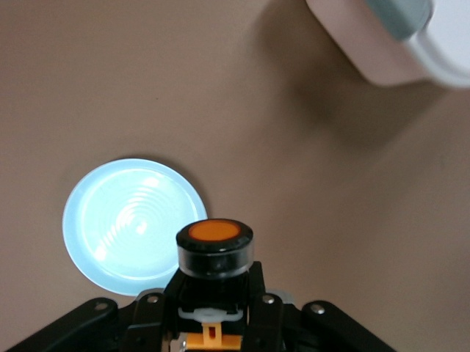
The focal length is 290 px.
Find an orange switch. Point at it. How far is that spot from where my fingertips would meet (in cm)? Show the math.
Where the fingertips would meet: at (219, 286), depth ≈ 16.4 cm
Orange switch: at (214, 246), depth ≈ 11.9 cm
Forward = object depth − fingertip depth = 11.9 − 16.4 = -4.5 cm
Right of the fingertips ≈ 0.1 cm
Down from the fingertips ≈ -3.4 cm
Distance = √(forward² + right² + down²) = √((-4.5)² + 0.1² + (-3.4)²) = 5.6 cm
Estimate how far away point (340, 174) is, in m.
0.409
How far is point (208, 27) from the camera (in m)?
0.364
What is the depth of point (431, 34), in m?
0.239
